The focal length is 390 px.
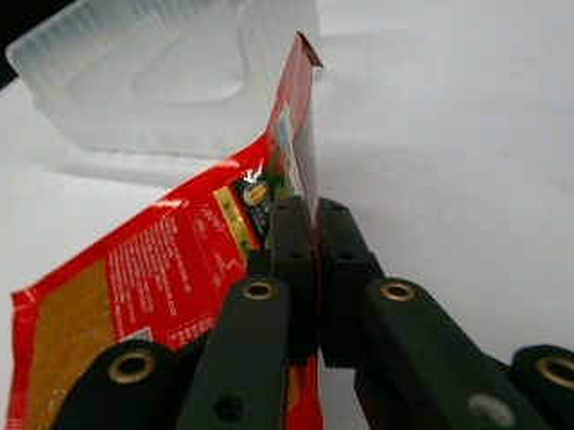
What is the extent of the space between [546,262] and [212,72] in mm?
265

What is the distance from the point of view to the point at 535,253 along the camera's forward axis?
16.6cm

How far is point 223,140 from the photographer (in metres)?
0.248

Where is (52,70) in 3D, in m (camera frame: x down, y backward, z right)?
(-0.127, -0.332, -0.206)

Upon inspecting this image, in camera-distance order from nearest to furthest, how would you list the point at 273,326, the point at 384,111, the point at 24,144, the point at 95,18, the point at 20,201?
the point at 273,326 < the point at 384,111 < the point at 20,201 < the point at 95,18 < the point at 24,144

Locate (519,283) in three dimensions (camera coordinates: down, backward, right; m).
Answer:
(0.028, -0.159, 0.093)

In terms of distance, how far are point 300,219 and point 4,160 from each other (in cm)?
41.5

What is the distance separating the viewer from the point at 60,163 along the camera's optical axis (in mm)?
343

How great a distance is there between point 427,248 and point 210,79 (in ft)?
0.733

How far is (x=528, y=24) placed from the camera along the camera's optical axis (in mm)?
282

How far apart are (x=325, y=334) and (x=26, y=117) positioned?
20.11 inches

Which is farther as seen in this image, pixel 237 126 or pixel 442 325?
pixel 237 126

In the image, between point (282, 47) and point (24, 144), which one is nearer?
point (282, 47)

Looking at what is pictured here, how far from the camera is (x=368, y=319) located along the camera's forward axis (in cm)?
7.0

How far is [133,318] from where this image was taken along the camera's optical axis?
0.174 meters

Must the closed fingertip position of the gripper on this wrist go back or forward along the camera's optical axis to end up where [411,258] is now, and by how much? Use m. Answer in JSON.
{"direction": "forward", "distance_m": 0.067}

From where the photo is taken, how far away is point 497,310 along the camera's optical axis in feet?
0.506

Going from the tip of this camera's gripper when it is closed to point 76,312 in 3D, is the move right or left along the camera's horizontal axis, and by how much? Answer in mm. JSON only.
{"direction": "left", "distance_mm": 106}

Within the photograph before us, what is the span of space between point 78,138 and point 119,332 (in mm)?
228

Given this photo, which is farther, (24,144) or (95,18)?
(24,144)

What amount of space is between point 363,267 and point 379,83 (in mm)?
237

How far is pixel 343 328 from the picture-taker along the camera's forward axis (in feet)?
0.261

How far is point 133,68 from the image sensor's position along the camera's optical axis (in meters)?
0.337

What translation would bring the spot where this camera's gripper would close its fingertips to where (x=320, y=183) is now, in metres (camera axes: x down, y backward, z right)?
(-0.027, -0.118, 0.015)

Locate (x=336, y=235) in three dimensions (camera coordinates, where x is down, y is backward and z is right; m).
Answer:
(0.005, -0.089, 0.011)

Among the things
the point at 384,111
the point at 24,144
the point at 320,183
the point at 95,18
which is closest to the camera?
the point at 320,183

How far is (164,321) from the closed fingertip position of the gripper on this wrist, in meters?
0.090
